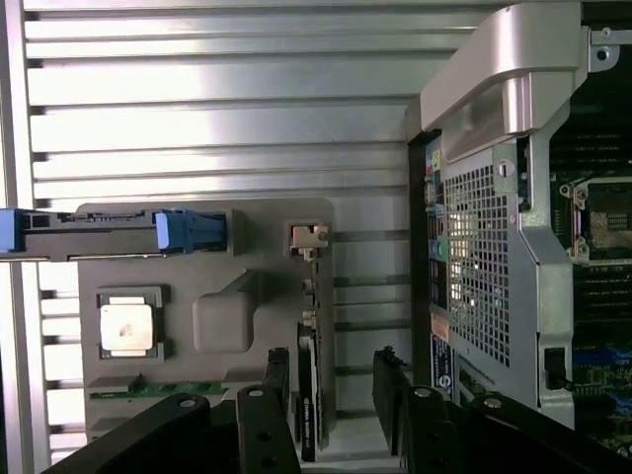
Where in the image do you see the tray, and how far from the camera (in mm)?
[227, 321], 196 mm

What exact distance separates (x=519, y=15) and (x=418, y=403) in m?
0.17

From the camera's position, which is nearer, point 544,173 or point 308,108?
point 544,173

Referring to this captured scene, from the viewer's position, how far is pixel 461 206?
0.851ft

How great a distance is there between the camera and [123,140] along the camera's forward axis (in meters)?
0.34

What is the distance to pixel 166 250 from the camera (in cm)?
18.1

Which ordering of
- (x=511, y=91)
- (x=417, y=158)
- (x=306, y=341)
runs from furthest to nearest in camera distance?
(x=417, y=158), (x=306, y=341), (x=511, y=91)

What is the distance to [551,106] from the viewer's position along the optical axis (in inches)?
7.00

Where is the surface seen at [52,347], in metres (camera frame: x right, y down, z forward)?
(-0.232, 0.093, 0.340)

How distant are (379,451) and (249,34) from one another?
1.275ft

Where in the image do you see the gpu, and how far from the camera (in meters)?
(307, 401), 0.264 meters

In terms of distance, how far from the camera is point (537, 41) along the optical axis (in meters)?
0.17

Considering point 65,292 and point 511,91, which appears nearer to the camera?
point 511,91

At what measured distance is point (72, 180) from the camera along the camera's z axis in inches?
13.30

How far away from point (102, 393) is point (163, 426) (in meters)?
0.28

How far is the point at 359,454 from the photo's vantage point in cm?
34.9

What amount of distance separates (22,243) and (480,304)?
0.25m

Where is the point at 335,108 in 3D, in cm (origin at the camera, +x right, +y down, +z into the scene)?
(1.8, -11.7, 33.9)

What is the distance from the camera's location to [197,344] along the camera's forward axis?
19.7cm
